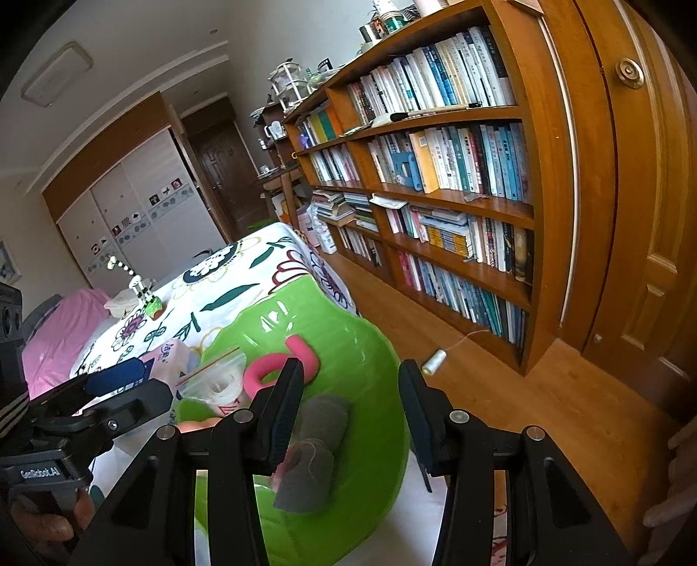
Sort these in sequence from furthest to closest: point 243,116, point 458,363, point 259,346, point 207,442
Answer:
point 243,116
point 458,363
point 259,346
point 207,442

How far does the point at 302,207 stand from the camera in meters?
1.991

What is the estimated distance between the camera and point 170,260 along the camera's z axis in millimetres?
3167

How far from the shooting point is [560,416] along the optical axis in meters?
0.600

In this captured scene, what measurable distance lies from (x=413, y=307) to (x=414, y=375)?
125.4 centimetres

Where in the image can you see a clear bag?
(218, 383)

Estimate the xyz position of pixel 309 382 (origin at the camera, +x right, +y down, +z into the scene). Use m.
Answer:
(-0.032, 0.071, 0.208)

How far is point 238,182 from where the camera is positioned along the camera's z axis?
4.653 m

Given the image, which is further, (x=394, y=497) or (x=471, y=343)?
(x=471, y=343)

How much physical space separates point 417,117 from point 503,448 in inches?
34.49

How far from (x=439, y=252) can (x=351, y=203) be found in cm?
63.3

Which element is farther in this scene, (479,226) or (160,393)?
(479,226)

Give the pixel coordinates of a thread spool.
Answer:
(436, 362)

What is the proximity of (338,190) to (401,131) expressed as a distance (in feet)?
2.048

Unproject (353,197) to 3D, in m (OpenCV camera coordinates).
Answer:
(0.022, -0.507, 1.324)

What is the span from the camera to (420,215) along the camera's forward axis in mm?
997

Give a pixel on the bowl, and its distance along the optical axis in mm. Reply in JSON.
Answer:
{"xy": [349, 348], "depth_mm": 213}

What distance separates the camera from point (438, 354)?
102.0 cm

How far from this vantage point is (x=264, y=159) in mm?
3823

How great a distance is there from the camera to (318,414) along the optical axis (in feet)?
0.536
